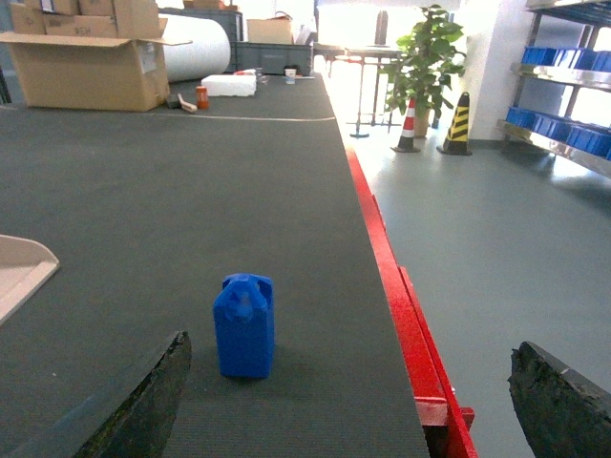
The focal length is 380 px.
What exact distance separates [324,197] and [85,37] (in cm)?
120.0

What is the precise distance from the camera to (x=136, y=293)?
47.5cm

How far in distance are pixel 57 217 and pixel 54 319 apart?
305 millimetres

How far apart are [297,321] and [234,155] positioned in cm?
70.4

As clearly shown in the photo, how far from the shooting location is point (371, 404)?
340 mm

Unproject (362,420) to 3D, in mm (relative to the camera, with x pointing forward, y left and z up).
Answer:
(325, -43, -156)

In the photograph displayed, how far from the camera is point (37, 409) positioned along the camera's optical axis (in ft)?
1.07

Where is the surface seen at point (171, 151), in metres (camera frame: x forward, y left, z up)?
(1.038, 0.382, 0.233)

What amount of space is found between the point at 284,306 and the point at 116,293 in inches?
8.28

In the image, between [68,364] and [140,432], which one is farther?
[68,364]

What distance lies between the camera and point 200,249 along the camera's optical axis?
57.7 cm

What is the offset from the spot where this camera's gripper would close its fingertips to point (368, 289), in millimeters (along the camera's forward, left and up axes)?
(391, -63, -45)

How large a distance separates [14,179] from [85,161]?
0.16 m

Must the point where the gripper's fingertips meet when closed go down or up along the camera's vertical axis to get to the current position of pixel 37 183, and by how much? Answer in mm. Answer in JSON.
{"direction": "up", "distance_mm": 135}

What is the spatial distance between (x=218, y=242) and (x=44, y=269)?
0.754 ft

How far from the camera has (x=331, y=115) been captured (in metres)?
1.60

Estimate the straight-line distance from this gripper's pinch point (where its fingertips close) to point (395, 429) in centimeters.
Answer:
26.3

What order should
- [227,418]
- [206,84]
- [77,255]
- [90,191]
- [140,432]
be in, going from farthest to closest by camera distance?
[206,84], [90,191], [77,255], [227,418], [140,432]

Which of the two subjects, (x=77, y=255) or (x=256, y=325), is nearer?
(x=256, y=325)

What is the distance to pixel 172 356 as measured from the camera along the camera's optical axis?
0.282 ft

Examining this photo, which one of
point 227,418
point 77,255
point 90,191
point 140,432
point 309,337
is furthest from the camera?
point 90,191

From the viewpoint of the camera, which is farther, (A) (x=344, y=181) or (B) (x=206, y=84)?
(B) (x=206, y=84)

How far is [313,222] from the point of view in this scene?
675 mm

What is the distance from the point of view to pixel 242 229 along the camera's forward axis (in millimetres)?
643

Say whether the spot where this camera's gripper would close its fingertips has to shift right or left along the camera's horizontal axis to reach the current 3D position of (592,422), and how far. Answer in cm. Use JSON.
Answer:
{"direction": "right", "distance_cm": 4.3}

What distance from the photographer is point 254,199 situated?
2.497 ft

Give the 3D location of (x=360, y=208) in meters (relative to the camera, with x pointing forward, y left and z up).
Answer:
(0.738, -0.093, 0.055)
